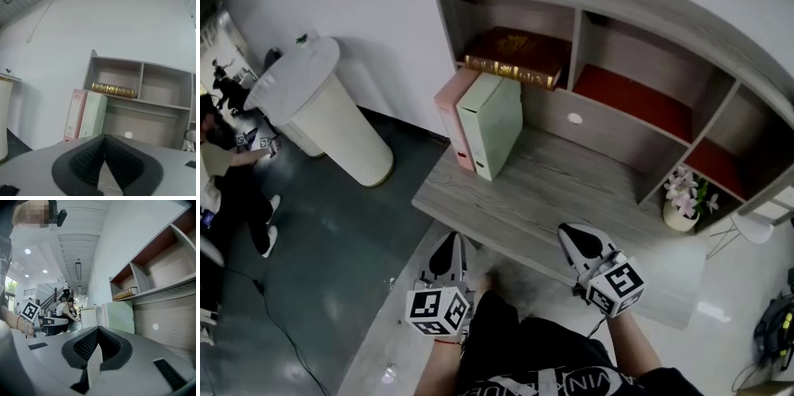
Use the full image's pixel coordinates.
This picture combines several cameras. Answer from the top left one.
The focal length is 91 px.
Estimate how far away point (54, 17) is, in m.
0.943
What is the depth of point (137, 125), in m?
0.545
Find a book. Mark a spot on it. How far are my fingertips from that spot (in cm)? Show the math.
Where the fingertips would meet: at (109, 133), depth ≈ 11.0 cm
Book: at (114, 90), depth ≈ 45.0 cm
Ahead = object depth − fingertip depth = 45.0 − 11.0 = 34.0 cm
Right of the fingertips ≈ 4.6 cm
Down from the fingertips ≈ -5.9 cm
Total distance = √(ahead² + right² + down²) = √(34.0² + 4.6² + (-5.9)²) = 34.8 cm
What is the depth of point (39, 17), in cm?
105.8
